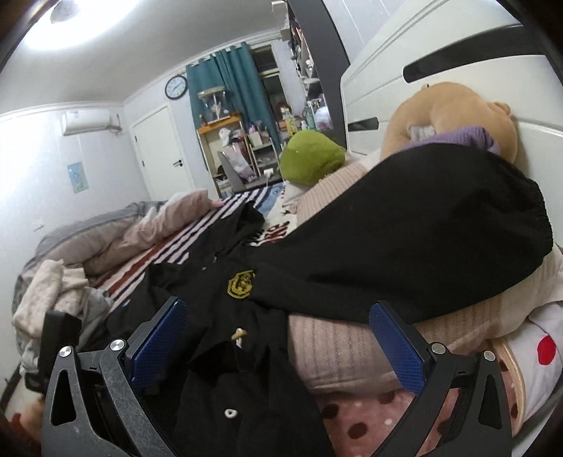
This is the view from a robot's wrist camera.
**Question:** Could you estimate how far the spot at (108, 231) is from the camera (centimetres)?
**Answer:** 77.1 cm or so.

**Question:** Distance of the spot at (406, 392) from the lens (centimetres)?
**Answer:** About 15.6 cm.

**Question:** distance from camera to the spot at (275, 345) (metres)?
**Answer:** 0.206 m or so.

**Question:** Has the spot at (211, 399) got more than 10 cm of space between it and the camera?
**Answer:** yes

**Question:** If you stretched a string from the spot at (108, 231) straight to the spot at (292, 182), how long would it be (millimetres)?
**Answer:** About 899 mm.

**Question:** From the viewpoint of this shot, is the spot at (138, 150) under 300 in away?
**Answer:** yes

